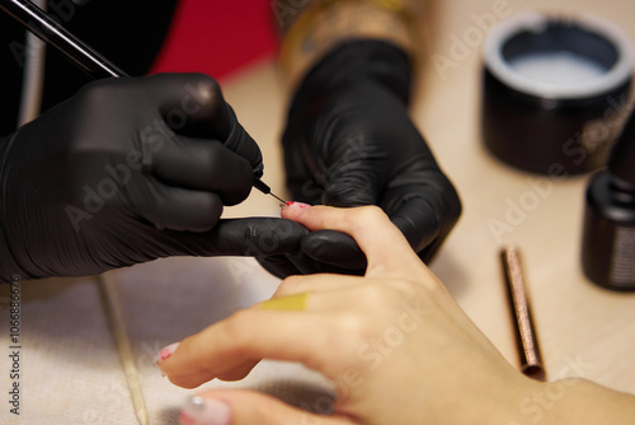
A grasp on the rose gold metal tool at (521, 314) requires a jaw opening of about 11 millimeters.
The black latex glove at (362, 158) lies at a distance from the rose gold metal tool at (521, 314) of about 134 millimeters.
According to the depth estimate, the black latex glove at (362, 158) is 640 millimeters from the camera.
